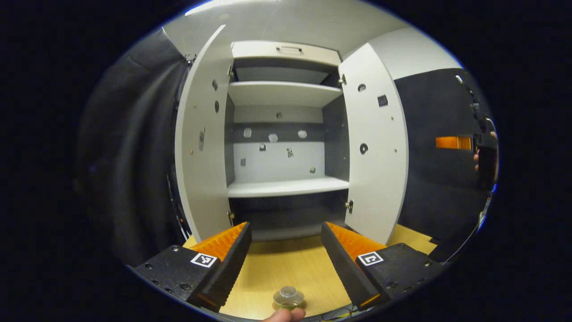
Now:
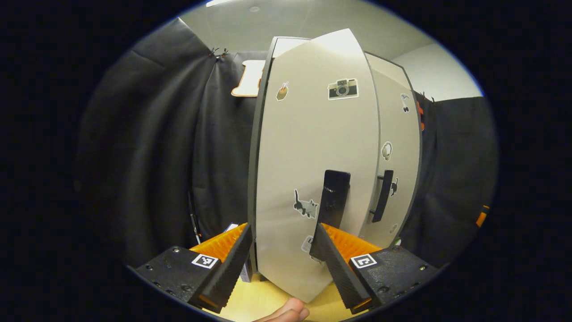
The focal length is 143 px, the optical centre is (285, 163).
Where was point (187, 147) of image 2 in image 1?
[165, 139]
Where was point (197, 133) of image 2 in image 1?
[173, 128]
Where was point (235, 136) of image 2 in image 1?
hidden
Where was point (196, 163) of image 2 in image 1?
[173, 153]
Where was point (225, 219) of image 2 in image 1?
hidden
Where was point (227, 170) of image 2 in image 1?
hidden
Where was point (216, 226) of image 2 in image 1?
hidden
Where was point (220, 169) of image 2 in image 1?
hidden
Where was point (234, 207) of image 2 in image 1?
hidden
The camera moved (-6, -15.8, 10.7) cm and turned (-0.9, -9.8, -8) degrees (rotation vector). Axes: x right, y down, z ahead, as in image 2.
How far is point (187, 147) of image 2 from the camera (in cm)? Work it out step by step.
In image 1: (165, 139)
Lens distortion: too large to triangulate
Depth ≈ 57.7 cm
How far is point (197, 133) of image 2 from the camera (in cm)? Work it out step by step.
In image 1: (173, 128)
Lens distortion: too large to triangulate
Depth ≈ 62.1 cm
